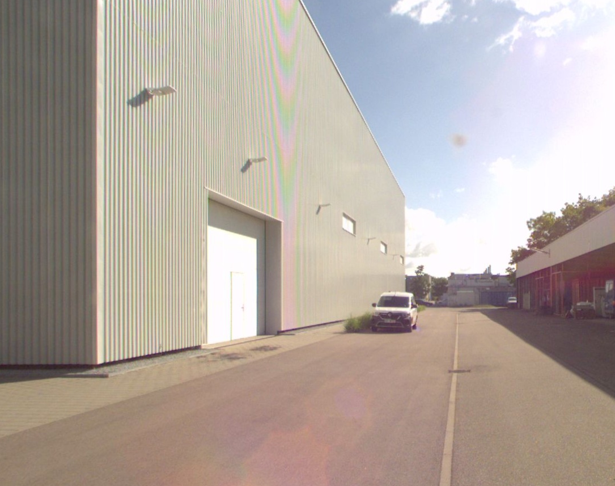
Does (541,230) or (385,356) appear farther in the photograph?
(541,230)

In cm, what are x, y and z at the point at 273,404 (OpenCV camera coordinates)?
(-42, 228, 803)

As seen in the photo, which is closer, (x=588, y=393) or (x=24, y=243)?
(x=588, y=393)

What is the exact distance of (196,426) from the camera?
22.4 ft

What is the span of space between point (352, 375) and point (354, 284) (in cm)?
2567

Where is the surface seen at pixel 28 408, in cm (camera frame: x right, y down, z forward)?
(-353, 220, 831)

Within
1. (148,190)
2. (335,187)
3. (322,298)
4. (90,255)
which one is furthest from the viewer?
(335,187)

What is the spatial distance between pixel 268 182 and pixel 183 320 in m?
7.76

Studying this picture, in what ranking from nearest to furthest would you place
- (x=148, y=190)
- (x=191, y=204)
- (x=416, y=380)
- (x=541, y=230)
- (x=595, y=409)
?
(x=595, y=409) < (x=416, y=380) < (x=148, y=190) < (x=191, y=204) < (x=541, y=230)

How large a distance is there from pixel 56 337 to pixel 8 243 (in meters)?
2.04

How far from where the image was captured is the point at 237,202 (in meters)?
18.5

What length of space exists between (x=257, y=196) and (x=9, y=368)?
9.71 m

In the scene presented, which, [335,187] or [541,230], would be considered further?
[541,230]

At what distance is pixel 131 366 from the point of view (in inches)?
487

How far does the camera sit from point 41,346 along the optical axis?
39.6 ft

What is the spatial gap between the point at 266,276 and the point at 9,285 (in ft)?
36.3

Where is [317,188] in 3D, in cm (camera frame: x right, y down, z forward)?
(77, -258, 2800)

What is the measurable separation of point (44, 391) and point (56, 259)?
10.2 feet

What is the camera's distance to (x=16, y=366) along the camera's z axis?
1234 centimetres

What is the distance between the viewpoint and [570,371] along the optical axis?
9886 mm

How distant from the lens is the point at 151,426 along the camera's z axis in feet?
22.6

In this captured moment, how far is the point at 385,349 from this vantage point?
1639cm

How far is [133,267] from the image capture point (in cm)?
1304
